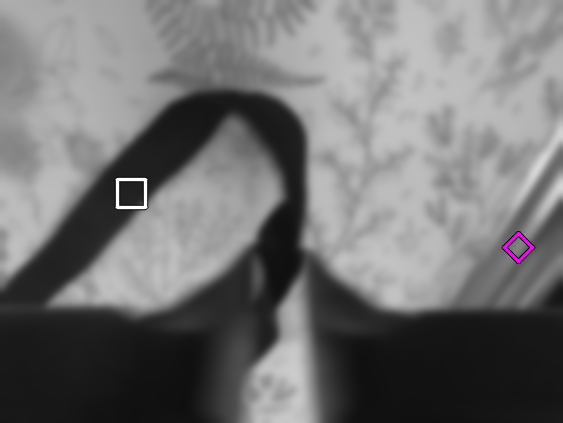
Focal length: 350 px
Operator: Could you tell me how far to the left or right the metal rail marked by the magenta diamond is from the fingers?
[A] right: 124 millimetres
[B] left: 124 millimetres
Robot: [A]
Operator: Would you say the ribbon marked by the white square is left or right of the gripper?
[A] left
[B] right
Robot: [A]
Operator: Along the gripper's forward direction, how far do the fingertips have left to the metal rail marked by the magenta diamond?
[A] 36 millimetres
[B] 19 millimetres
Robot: [B]
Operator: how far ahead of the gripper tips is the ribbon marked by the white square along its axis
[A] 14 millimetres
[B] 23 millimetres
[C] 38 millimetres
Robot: [C]
